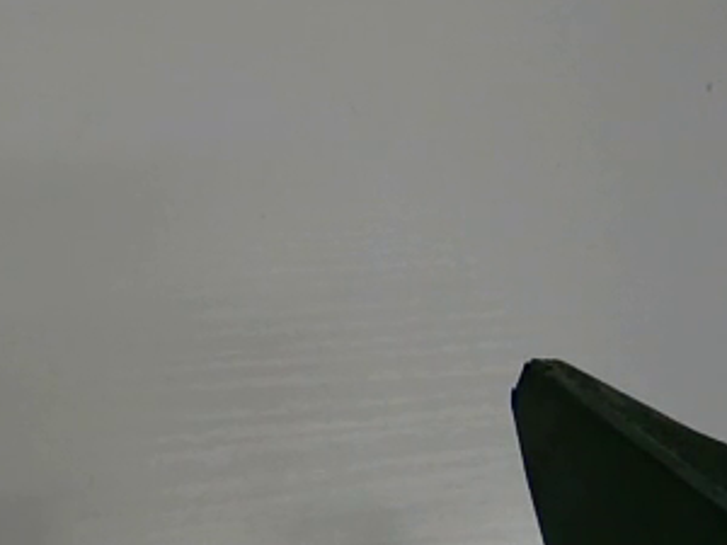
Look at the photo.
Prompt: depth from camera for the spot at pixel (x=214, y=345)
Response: 9.1 inches

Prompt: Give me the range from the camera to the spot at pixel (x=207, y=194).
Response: 9.8 inches

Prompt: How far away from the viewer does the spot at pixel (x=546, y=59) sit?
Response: 11.3 inches

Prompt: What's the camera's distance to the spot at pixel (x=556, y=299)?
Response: 9.9 inches

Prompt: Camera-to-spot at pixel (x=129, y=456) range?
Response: 8.6 inches

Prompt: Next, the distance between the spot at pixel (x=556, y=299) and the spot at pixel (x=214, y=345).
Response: 3.5 inches

